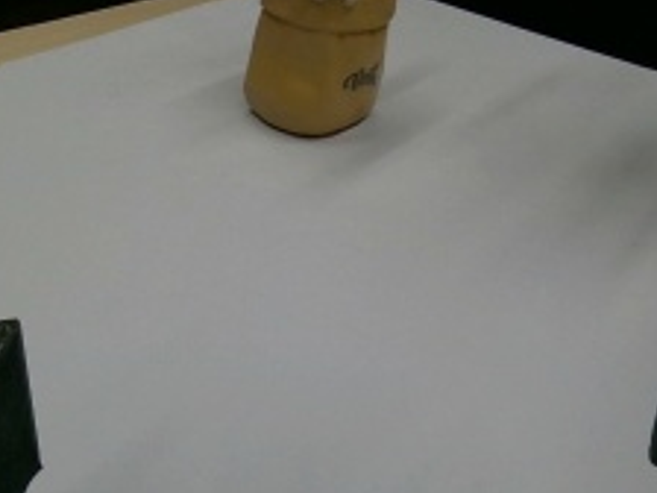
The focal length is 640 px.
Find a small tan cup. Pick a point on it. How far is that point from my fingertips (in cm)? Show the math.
Where the fingertips would meet: at (353, 383), depth ~ 11.4 cm
Small tan cup: at (318, 48), depth ~ 33.8 cm
Ahead = object depth - fingertip depth = 33.8 - 11.4 = 22.4 cm
Right of the fingertips ~ 0.0 cm
Down from the fingertips ~ -16.3 cm
Straight-line distance = sqrt(ahead**2 + right**2 + down**2) = sqrt(22.4**2 + 0.0**2 + (-16.3)**2) = 27.7 cm
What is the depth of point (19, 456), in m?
0.09
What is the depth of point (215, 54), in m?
0.44
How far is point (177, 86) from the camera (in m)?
0.40
